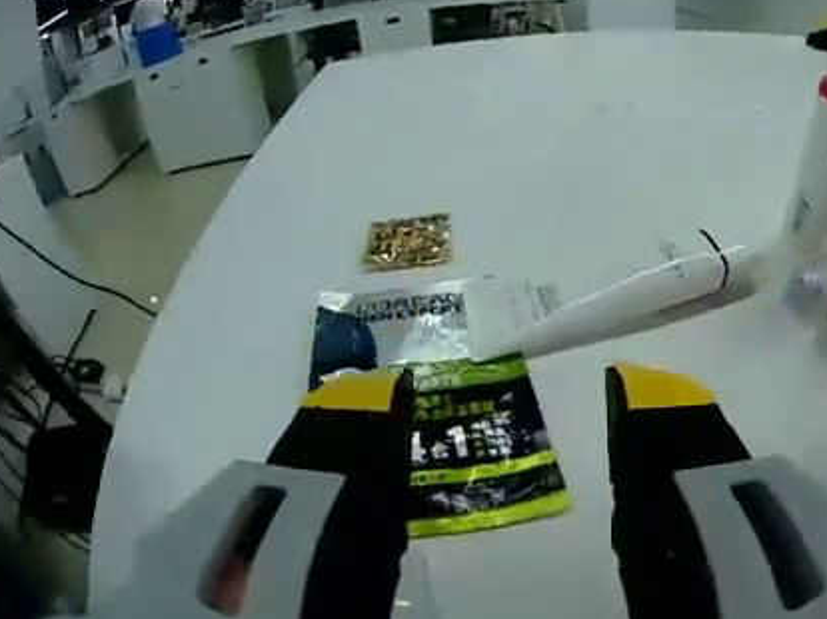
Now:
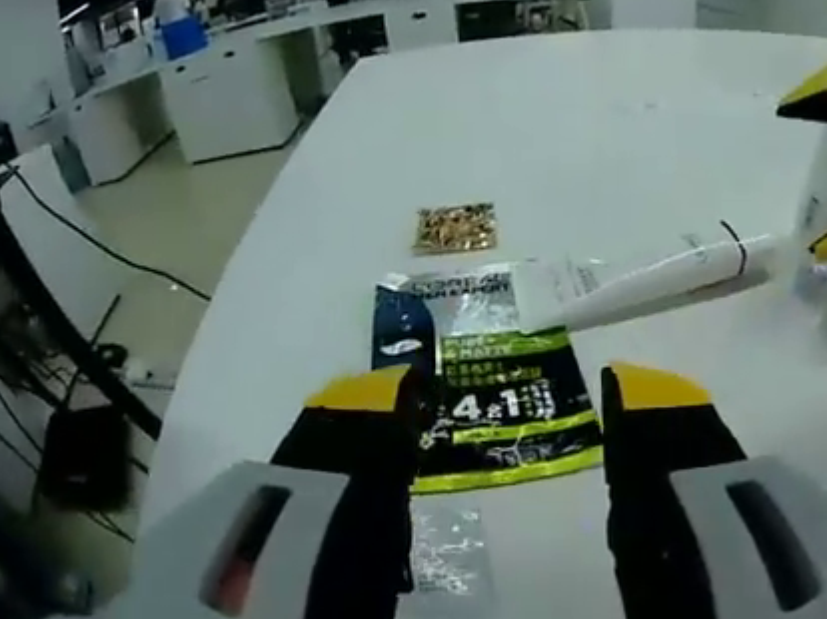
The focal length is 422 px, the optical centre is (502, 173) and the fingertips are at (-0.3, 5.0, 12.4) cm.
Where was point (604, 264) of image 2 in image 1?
[566, 283]
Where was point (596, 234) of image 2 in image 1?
[561, 250]
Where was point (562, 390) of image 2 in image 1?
[517, 426]
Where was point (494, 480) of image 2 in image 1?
[441, 528]
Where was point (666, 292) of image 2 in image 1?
[638, 311]
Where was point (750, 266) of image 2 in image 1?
[733, 278]
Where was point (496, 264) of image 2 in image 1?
[449, 282]
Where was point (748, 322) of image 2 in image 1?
[735, 337]
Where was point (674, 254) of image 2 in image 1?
[648, 268]
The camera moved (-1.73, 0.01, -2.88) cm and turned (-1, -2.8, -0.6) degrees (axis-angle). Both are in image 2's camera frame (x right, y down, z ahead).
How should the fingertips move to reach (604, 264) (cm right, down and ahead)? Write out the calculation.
Same point in image 1: (566, 283)
Lens distortion: too large to triangulate
Depth by eye ≈ 27.6 cm
Right of the camera ≈ 6.9 cm
Down from the camera ≈ 6.1 cm
From the fingertips = (right, down, depth) - fingertips = (6.9, 6.1, 27.6) - (-0.3, 5.0, 12.4) = (7.2, 1.1, 15.2) cm
Would the fingertips close on that exact spot? no
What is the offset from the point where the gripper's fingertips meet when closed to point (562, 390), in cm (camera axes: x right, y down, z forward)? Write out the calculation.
Same point in image 1: (517, 426)
Lens distortion: too large to triangulate
Depth by eye ≈ 20.2 cm
Right of the camera ≈ 3.2 cm
Down from the camera ≈ 11.5 cm
From the fingertips = (right, down, depth) - fingertips = (3.2, 11.5, 20.2) - (-0.3, 5.0, 12.4) = (3.5, 6.5, 7.8) cm
Would the fingertips close on that exact spot? no
